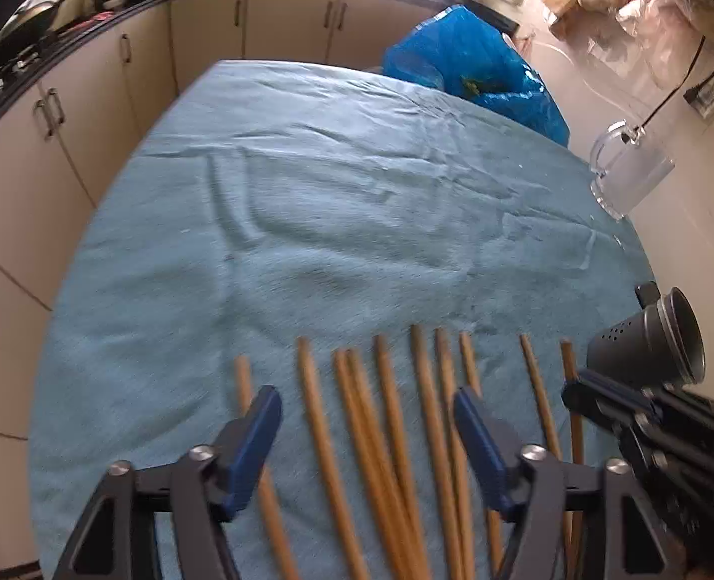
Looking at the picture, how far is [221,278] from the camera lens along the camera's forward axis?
0.596 feet

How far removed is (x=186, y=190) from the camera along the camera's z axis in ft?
0.681

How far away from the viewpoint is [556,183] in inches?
13.33

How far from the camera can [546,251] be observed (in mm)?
263

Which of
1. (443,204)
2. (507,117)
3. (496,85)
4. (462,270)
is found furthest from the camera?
(496,85)

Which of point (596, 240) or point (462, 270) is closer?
point (462, 270)

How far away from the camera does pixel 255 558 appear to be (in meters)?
0.110

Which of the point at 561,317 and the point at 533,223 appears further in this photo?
the point at 533,223

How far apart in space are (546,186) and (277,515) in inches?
16.91

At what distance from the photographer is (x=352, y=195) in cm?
23.7

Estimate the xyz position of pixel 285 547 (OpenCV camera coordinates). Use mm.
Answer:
(-40, 133, 116)

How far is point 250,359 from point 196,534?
4.89 inches

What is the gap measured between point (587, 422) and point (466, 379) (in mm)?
133

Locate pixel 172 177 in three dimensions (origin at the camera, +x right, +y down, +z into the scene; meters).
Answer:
(-0.153, -0.095, 0.211)

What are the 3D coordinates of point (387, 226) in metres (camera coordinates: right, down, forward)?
(0.023, -0.048, 0.228)

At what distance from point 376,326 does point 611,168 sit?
0.462 meters

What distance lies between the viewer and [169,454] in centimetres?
12.7

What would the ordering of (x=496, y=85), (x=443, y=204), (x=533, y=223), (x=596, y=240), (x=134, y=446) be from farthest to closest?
(x=496, y=85), (x=596, y=240), (x=533, y=223), (x=443, y=204), (x=134, y=446)

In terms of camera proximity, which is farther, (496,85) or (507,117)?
(496,85)

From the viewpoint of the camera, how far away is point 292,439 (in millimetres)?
148

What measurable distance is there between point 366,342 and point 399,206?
0.118 m

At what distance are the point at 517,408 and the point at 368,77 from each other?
16.62 inches

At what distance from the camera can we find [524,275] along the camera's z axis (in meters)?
0.239
